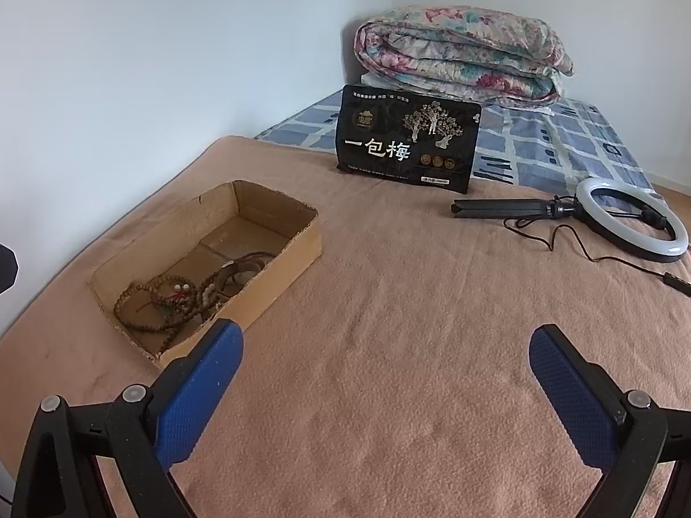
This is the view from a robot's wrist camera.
The black snack bag at x=397, y=135 is fixed in place; which horizontal direction should the cardboard box at x=240, y=217 be shifted to reach it?
right
Is the black snack bag at x=397, y=135 slimmer than 8 inches?
Yes
On screen, must the cardboard box at x=240, y=217 move down or up to reach the black snack bag at x=397, y=135?
up
